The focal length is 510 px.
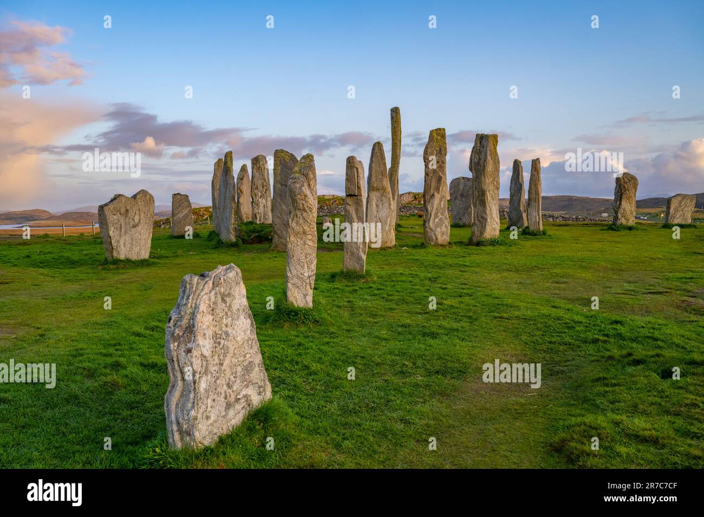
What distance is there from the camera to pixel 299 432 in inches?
240

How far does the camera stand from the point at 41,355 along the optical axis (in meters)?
8.73

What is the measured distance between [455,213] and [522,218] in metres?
5.50

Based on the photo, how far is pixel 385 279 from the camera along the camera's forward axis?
15.2m

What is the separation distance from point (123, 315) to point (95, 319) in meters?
0.57

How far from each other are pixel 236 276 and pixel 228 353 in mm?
877

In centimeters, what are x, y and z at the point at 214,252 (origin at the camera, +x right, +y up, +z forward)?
(-616, 28, 2300)

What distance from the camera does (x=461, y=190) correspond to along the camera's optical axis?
3322 cm

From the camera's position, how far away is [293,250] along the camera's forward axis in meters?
10.8

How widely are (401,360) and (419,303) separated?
4.03 meters

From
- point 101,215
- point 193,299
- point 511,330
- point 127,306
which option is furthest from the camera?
point 101,215

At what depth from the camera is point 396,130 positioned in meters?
28.7

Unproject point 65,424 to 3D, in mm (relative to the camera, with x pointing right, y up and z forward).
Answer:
(-3527, -2042, 6328)

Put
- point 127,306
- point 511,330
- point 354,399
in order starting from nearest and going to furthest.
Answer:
point 354,399 → point 511,330 → point 127,306

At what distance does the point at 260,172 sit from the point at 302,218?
903 inches

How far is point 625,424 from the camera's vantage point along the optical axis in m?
6.08

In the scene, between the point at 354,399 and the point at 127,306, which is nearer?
the point at 354,399

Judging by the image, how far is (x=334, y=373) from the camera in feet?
26.7

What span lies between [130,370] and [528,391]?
608 centimetres

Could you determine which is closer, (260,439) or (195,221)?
(260,439)

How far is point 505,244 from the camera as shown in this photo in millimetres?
23016

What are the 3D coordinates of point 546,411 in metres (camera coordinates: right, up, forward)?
(2.60, -2.05, 6.88)

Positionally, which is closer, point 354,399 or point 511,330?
point 354,399
